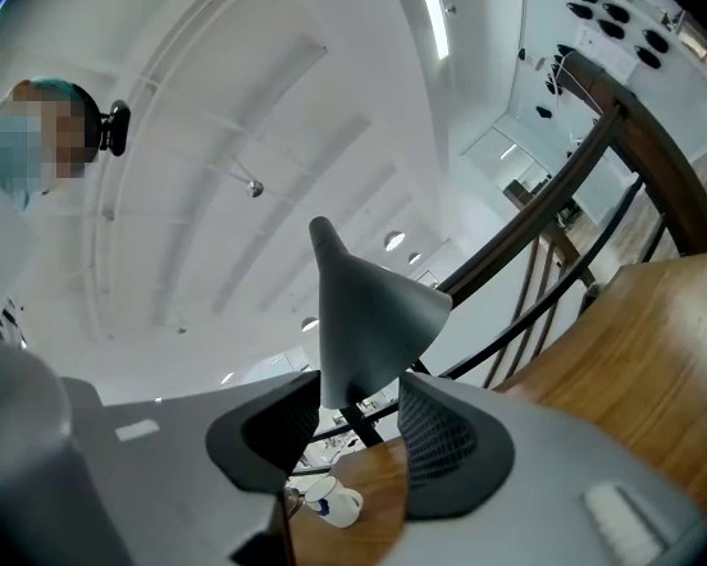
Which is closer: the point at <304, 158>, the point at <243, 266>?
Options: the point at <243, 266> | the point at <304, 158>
the point at <304, 158>
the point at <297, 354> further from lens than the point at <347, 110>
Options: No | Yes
Yes
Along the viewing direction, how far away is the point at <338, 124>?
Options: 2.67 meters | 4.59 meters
2.67 meters
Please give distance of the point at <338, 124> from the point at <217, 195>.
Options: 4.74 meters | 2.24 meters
2.24 meters
